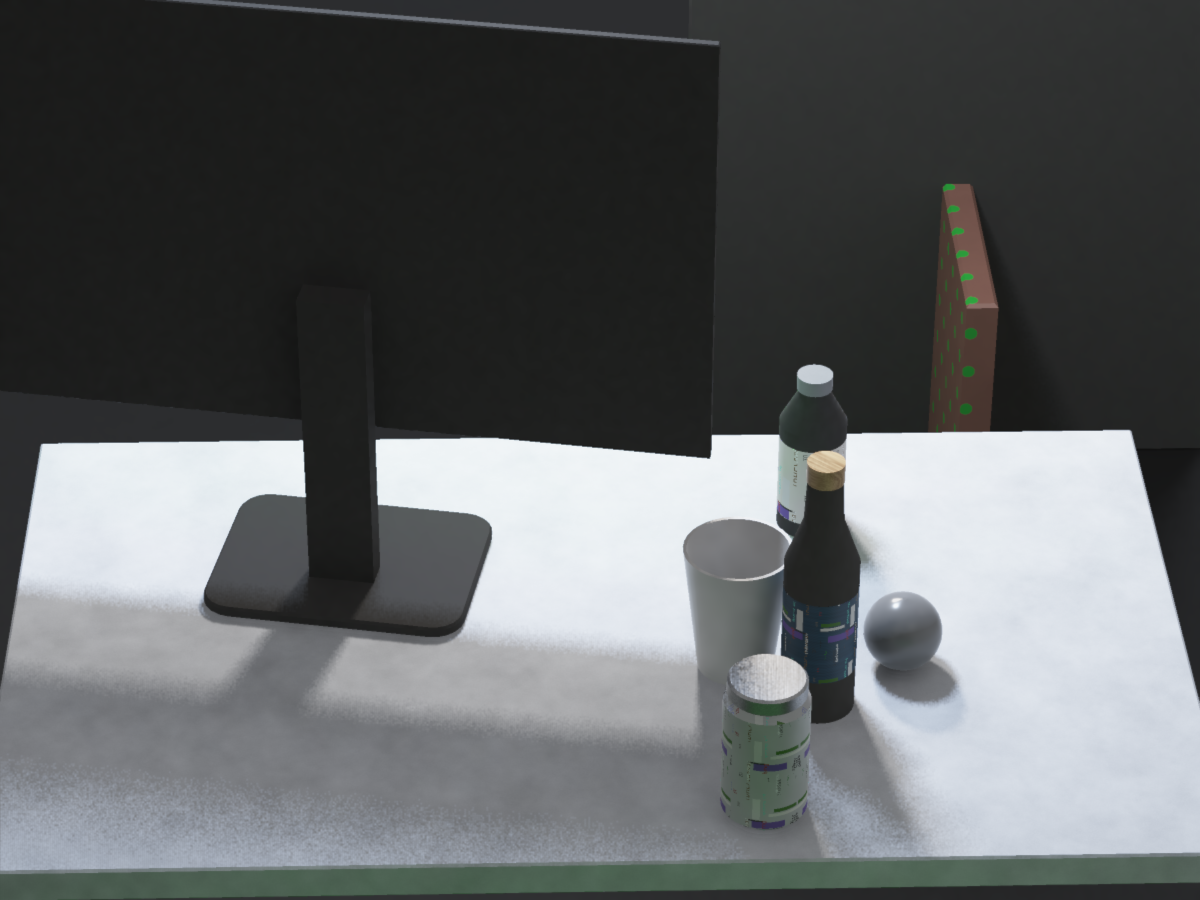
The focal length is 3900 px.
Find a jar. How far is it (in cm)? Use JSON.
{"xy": [765, 742], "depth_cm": 293.4}
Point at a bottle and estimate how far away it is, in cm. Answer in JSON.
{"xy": [823, 592], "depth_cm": 302.8}
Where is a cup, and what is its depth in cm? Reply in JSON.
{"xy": [734, 590], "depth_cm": 307.3}
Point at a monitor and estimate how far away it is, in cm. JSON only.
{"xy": [359, 257], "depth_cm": 309.6}
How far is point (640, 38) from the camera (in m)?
2.95
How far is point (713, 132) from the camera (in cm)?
297.9
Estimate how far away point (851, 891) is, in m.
4.14
